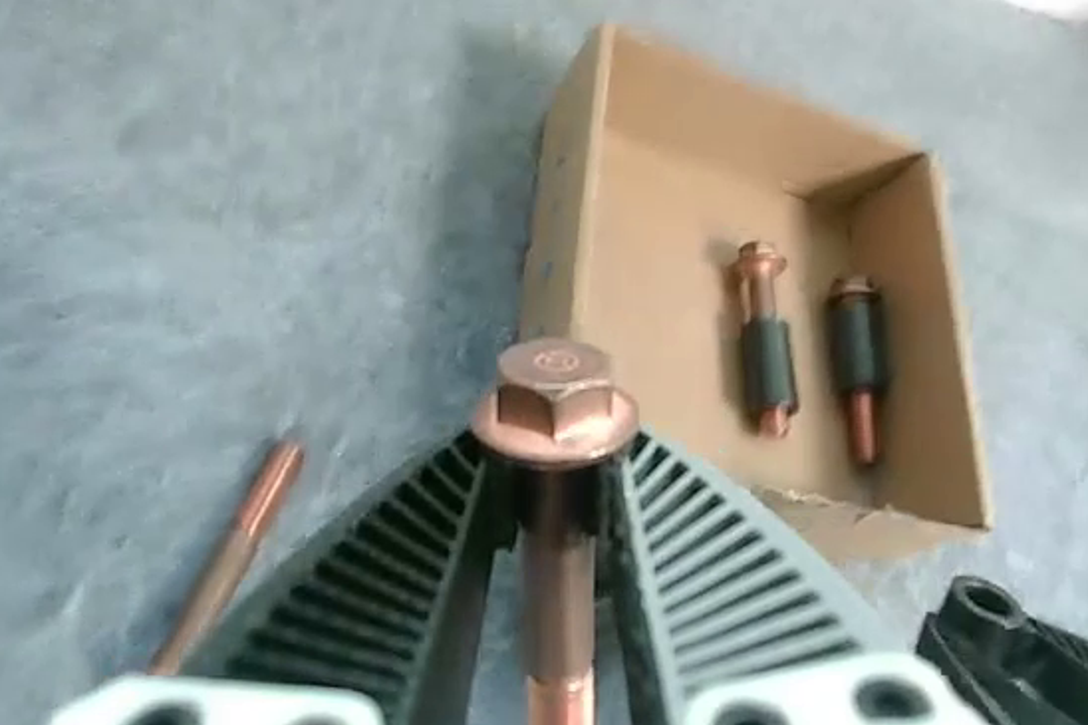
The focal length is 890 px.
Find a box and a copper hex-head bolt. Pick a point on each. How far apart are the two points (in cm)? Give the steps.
Box: at (674, 163), depth ≈ 36.3 cm
Copper hex-head bolt: at (554, 418), depth ≈ 11.1 cm
Offset across the image ≈ 7.8 cm
Depth offset = 36.3 − 11.1 = 25.2 cm
Distance = √(offset across the image² + depth offset²) = √(7.8² + 25.2²) = 26.4 cm
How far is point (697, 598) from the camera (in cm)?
9.0
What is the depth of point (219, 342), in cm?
26.4
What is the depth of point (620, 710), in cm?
25.6
